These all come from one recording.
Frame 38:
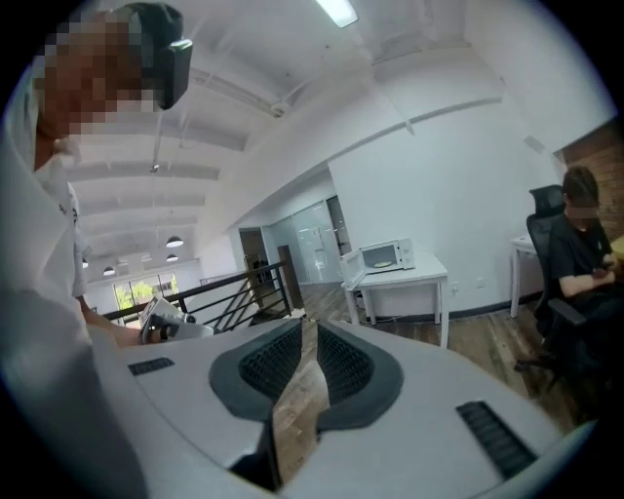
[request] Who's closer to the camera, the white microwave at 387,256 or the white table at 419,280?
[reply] The white table.
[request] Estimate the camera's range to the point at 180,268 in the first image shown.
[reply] 5.0 meters.
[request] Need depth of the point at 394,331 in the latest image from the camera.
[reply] 1.5 meters.
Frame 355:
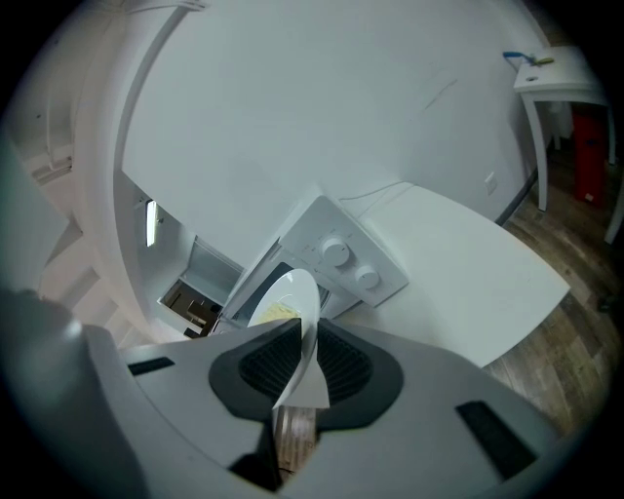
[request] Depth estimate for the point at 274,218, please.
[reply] 0.7 meters.
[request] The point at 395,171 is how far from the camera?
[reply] 0.5 meters.
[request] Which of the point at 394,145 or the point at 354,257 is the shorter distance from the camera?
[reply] The point at 354,257.
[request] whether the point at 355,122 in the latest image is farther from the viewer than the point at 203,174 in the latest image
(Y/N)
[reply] N.
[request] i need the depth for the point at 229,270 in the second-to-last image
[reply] 4.6 meters.
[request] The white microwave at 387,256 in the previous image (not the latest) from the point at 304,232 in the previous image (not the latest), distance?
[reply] 3.8 meters.
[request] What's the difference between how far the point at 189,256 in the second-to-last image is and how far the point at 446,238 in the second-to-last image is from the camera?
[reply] 4.1 meters.
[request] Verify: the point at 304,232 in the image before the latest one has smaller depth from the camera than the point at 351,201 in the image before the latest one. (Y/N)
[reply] N.
